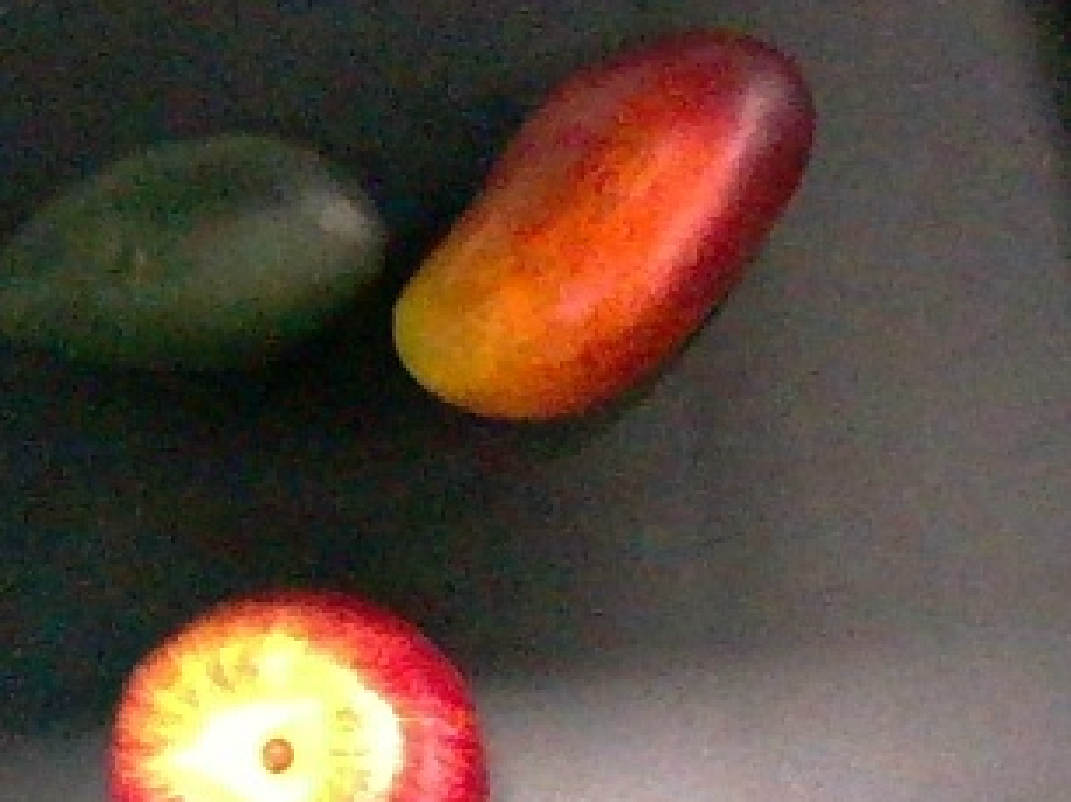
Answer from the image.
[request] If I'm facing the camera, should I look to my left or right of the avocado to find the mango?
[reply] Left
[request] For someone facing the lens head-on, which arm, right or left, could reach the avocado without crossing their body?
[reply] Right
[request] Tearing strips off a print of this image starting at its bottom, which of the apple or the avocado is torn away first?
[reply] The apple
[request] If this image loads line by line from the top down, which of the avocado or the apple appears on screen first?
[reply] The avocado
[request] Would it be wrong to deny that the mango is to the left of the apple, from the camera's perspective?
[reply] No
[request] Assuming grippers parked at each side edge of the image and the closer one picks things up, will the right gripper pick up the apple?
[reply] No
